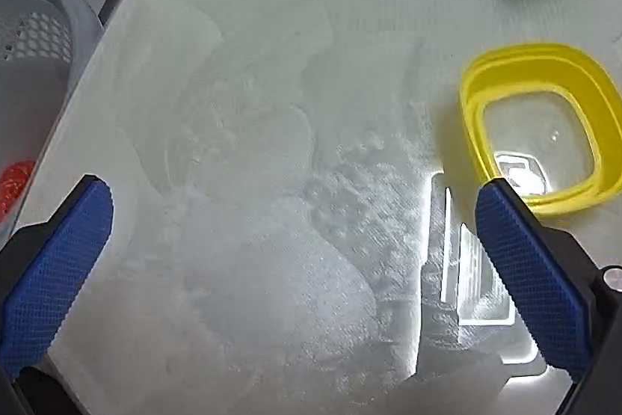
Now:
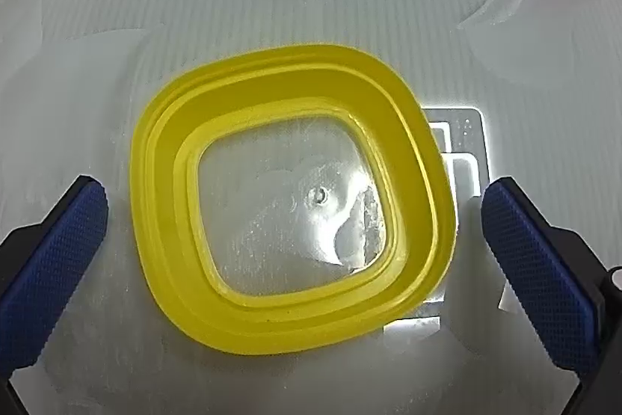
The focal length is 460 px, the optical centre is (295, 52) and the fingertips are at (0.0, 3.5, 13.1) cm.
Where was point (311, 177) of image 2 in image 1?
[546, 130]
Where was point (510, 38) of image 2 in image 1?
out of view
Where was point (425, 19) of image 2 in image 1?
[593, 41]
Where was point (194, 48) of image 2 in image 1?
[456, 47]
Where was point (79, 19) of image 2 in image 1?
[362, 22]
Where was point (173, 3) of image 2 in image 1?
[433, 17]
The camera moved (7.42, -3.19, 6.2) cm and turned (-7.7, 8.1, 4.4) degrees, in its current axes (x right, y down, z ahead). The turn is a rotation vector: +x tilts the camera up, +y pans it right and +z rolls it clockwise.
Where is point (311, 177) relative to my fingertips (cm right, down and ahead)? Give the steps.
Match in image 1: (546, 130)
Lens distortion: too large to triangulate
Depth ≈ 11.8 cm
Right of the camera = (x − centre x) × depth ÷ focal length = (311 − 295) × 11.8 ÷ 460 = 0.4 cm
Down from the camera = (y − centre y) × depth ÷ focal length = (177 − 52) × 11.8 ÷ 460 = 3.2 cm
Offset = (right, down, depth) − fingertips = (0.4, 3.2, 11.8) − (0.0, 3.5, 13.1) = (0.4, -0.3, -1.3) cm
Would closing now pinch that exact spot? yes
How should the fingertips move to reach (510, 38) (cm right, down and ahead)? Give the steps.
Match in image 1: out of view, so can't triangulate
Depth ≈ 14.4 cm
Right of the camera ≈ 7.3 cm
Down from the camera ≈ -0.5 cm
Offset = (right, down, depth) − fingertips = (7.3, -0.5, 14.4) − (0.0, 3.5, 13.1) = (7.3, -4.0, 1.3) cm
Would closing now pinch that exact spot? no
